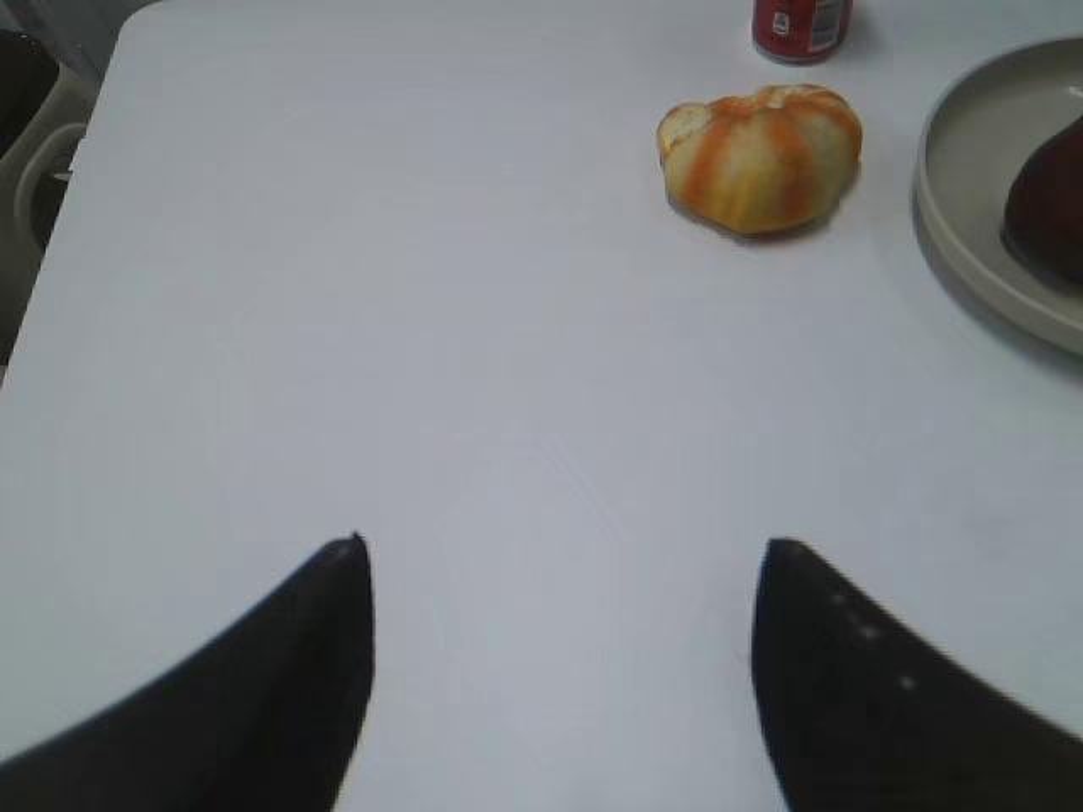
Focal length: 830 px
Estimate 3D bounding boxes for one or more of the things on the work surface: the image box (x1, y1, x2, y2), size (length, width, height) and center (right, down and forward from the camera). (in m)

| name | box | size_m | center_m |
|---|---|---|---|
| bread roll | [658, 85, 863, 235] | [0.090, 0.086, 0.046] | [0.109, -0.126, 0.418] |

